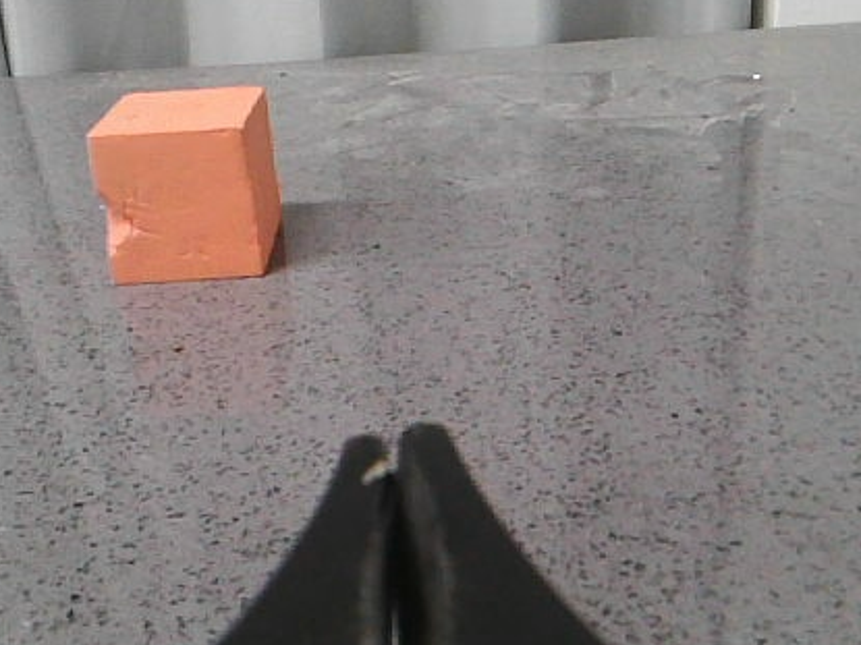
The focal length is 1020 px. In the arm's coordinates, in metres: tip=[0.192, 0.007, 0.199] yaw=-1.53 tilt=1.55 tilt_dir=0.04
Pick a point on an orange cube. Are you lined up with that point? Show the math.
Orange cube: pixel (185, 185)
Where the gripper would land if it went straight down: below the image
Gap right in the image: about -0.088 m
Gap up in the image: about 0.266 m
Image right, in the arm's axes = (cos(yaw), sin(yaw)) = (cos(-1.53), sin(-1.53)) = (0.041, -0.999)
Image up, in the arm's axes = (-sin(yaw), cos(yaw)) = (0.999, 0.041)
Move = gap right * image right + gap up * image up = -0.088 * (0.041, -0.999) + 0.266 * (0.999, 0.041) = (0.262, 0.099) m
Target = tip + move = (0.192, 0.007) + (0.262, 0.099) = (0.454, 0.106) m
Distance to move = sqrt(0.262^2 + 0.099^2) = 0.280 m
Lined up (within 0.02 m)? 0.280 >= 0.02, so no
